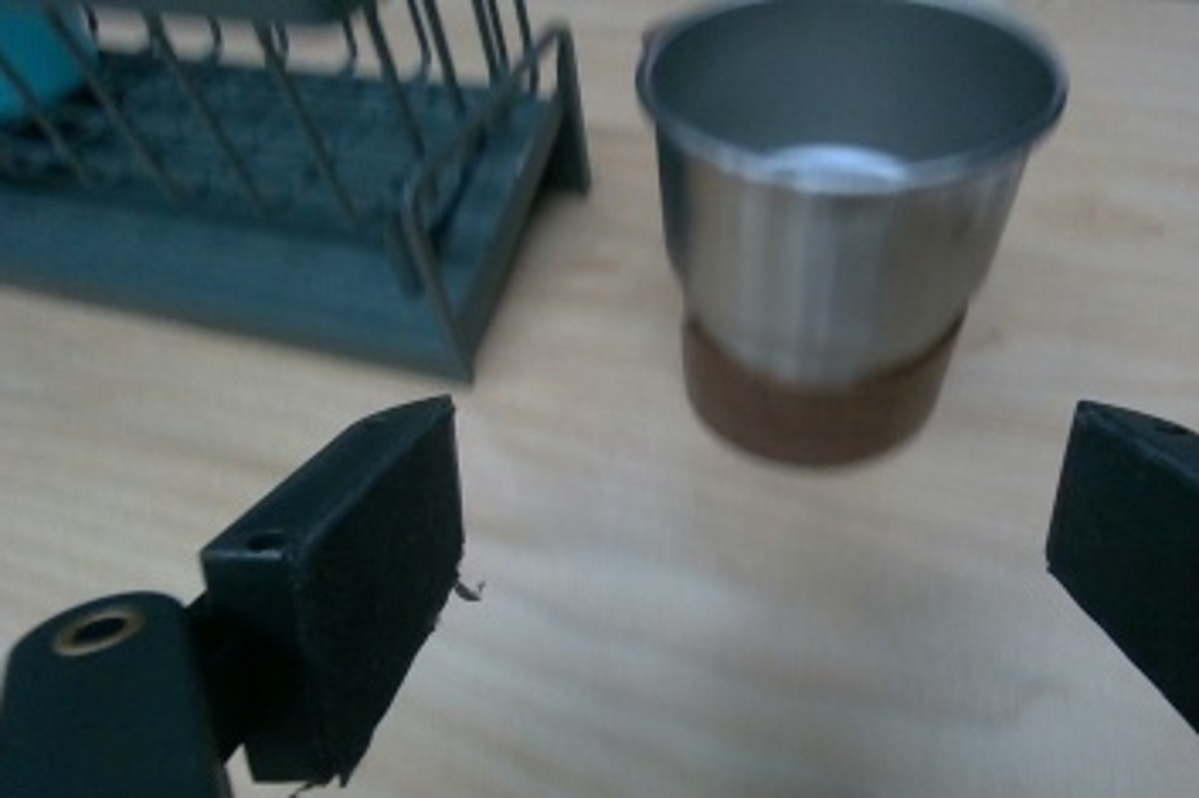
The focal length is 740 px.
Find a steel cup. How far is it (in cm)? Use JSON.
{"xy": [847, 219], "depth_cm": 11.9}
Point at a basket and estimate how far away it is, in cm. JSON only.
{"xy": [303, 219], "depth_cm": 21.4}
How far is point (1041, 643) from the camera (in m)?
0.150
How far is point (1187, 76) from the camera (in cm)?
29.2
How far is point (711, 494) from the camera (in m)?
0.177
